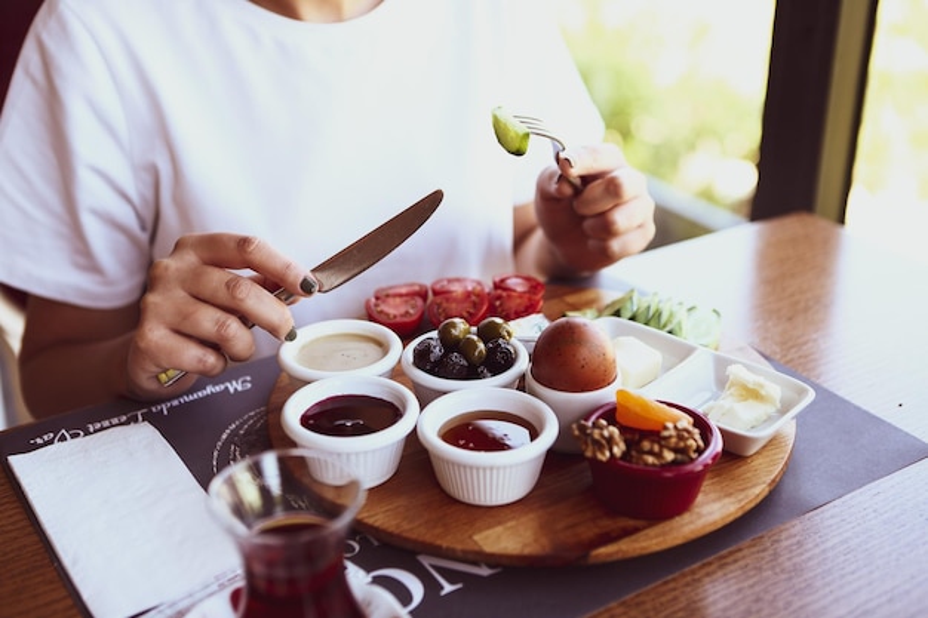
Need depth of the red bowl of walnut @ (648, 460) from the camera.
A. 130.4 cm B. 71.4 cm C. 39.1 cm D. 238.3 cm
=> B
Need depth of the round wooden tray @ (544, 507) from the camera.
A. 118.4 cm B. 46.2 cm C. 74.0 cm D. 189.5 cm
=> C
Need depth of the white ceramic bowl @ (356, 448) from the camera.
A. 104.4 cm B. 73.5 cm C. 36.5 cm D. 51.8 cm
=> B
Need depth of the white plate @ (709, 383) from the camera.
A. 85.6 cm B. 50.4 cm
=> A
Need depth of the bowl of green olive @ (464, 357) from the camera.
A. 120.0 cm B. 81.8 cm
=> B
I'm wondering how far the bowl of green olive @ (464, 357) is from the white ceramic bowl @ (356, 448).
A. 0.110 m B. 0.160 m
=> A
